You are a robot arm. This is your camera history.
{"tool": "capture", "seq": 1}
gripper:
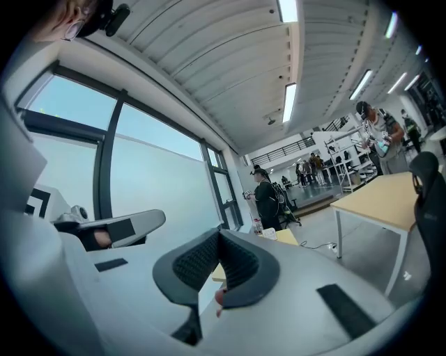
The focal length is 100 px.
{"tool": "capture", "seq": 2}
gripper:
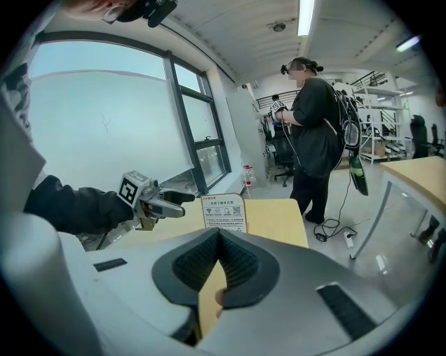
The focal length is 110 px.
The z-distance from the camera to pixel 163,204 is 0.22 m.
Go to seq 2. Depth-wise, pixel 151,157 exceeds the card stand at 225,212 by 0.64 m.
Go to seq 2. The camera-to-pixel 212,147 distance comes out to 1.87 m.
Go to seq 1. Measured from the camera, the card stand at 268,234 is 0.82 m away.
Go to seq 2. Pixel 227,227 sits 0.26 m from the camera.
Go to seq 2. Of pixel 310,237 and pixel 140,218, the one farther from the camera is pixel 310,237.
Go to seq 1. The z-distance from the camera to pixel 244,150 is 3.94 m.
